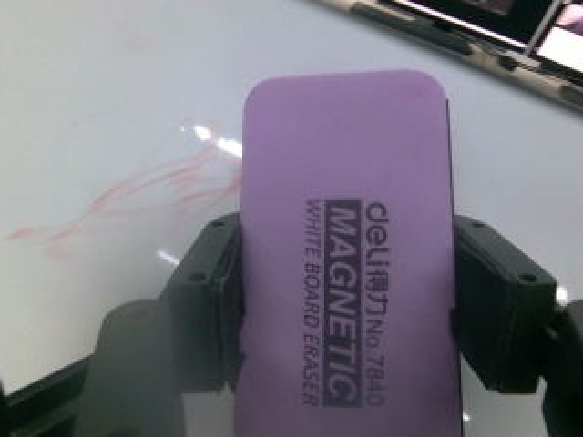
<question>Estimate how far from the lens the surface at <534, 139> is.</question>
<answer>0.111 meters</answer>
<question>Estimate how far from the lens the surface at <115, 79> is.</question>
<answer>0.137 meters</answer>
<question>Estimate how far from the lens the surface at <387, 281> is.</question>
<answer>0.082 meters</answer>
<question>Estimate how far from the lens the surface at <505, 419> is.</question>
<answer>0.088 meters</answer>
<question>Estimate how far from the lens the surface at <155, 81> is.</question>
<answer>0.134 meters</answer>
<question>Estimate how far from the lens the surface at <394, 133> is.</question>
<answer>0.082 meters</answer>
<question>The surface at <155, 81> is how far from the surface at <115, 79>?</question>
<answer>0.015 meters</answer>
<question>The surface at <532, 192> is how far from the camera?</question>
<answer>0.109 meters</answer>
